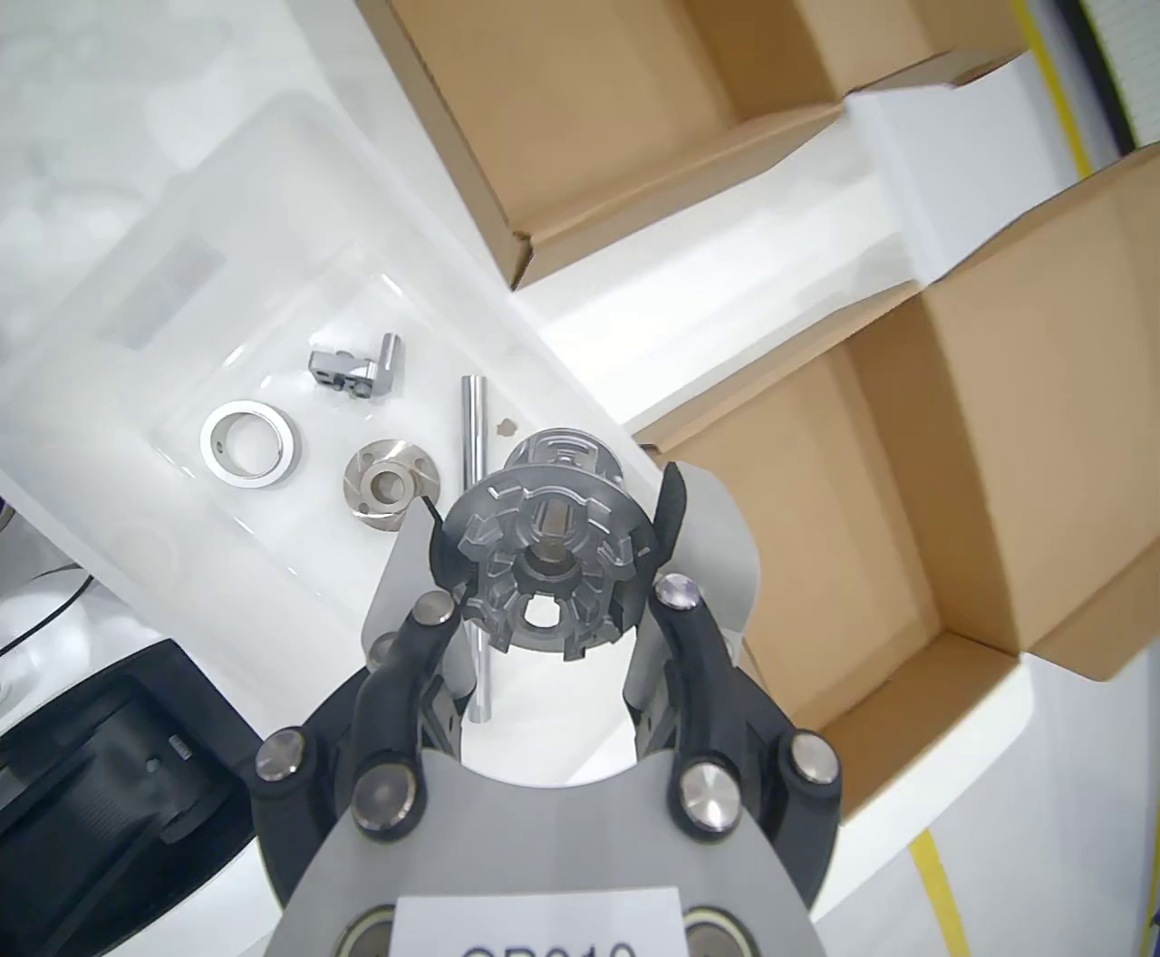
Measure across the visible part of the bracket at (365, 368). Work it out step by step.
Physical span ≈ 4.7 cm
Edge pixels: (316, 380), (397, 362)
Apparent span = sqrt((397 - 316)^2 + (380 - 362)^2) = 83 px
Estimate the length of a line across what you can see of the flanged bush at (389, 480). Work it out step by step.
Physical span ≈ 5.5 cm
Edge pixels: (352, 511), (425, 452)
Apparent span = sqrt((425 - 352)^2 + (511 - 452)^2) = 94 px
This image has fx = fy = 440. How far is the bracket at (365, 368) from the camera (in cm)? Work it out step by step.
Depth = focal length * physical span / apparent span = 440 * 4.7 / 83 = 24.9 cm
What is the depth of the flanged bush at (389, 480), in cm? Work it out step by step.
Depth = focal length * physical span / apparent span = 440 * 5.5 / 94 = 25.7 cm
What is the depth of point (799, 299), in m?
0.33
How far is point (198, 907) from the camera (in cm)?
45.6
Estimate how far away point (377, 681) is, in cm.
7.2
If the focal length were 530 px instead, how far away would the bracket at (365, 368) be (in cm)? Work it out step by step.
Depth = focal length * physical span / apparent span = 530 * 4.7 / 83 = 30.0 cm
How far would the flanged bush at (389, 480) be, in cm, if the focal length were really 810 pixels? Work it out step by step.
Depth = focal length * physical span / apparent span = 810 * 5.5 / 94 = 47.4 cm
